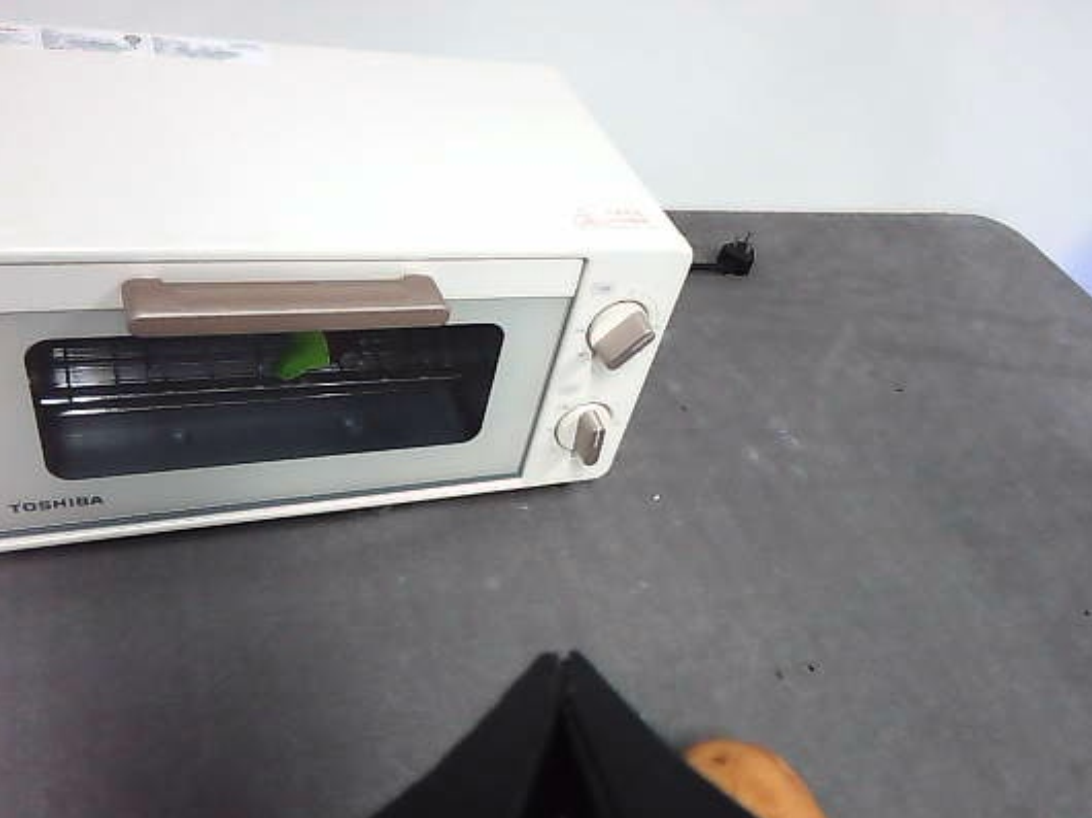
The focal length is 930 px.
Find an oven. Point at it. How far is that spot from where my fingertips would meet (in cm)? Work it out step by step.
Where the fingertips would meet: at (567, 720), depth ≈ 12.3 cm
Oven: at (279, 289), depth ≈ 40.9 cm
Ahead = object depth − fingertip depth = 40.9 − 12.3 = 28.6 cm
Right of the fingertips ≈ -12.3 cm
Down from the fingertips ≈ -12.0 cm
Total distance = √(ahead² + right² + down²) = √(28.6² + (-12.3)² + (-12.0)²) = 33.4 cm
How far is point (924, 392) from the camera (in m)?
0.84
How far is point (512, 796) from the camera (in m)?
0.09
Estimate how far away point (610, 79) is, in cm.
84.0
